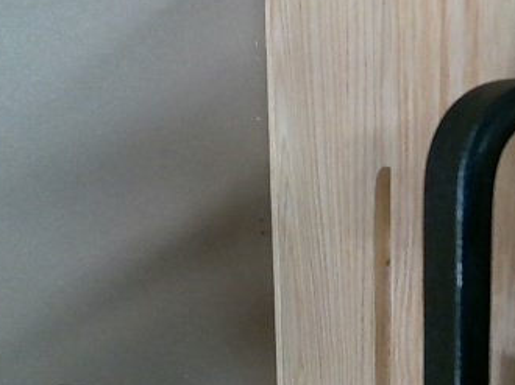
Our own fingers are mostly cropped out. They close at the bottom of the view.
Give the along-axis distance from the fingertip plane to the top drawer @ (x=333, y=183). 4.0in
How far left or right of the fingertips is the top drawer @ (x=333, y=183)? 1.0in right
